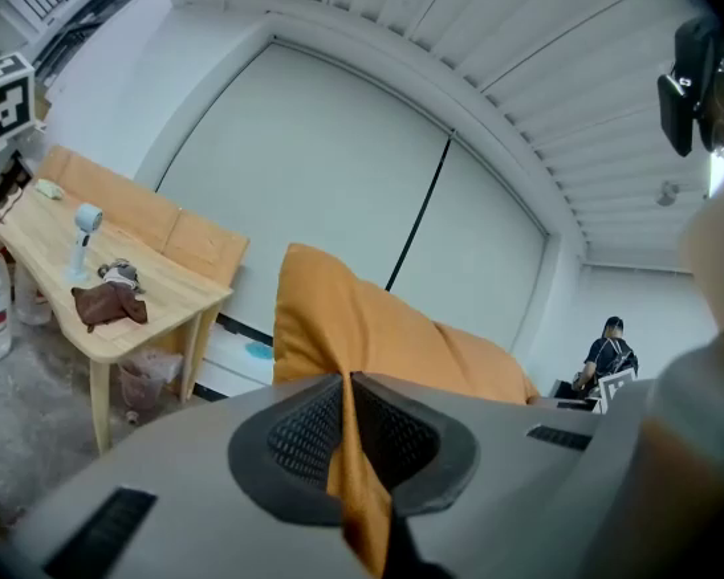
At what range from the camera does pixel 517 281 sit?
1850 mm

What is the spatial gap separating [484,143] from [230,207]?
208.2 cm

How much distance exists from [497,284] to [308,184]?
1.854 meters

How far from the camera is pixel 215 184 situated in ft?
3.170

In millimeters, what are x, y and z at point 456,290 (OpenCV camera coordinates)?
(781, 17, 1586)

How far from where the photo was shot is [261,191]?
1.064 m

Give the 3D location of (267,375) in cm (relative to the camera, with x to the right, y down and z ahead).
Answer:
(-52.7, 49.7, 102.1)

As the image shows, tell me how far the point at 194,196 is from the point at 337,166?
958 mm

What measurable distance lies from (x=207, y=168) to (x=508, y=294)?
2.753 meters

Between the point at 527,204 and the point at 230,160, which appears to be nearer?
the point at 230,160

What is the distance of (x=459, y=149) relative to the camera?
56.26 inches

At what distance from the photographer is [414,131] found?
4.229 feet

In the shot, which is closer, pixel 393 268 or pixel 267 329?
pixel 267 329

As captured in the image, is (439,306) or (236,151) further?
(439,306)

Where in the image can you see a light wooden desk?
(122, 285)

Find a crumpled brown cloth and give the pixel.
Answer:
(109, 308)

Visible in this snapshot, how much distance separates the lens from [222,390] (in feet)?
3.119

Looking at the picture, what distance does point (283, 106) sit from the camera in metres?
0.990

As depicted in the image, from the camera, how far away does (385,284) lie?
1.391 m
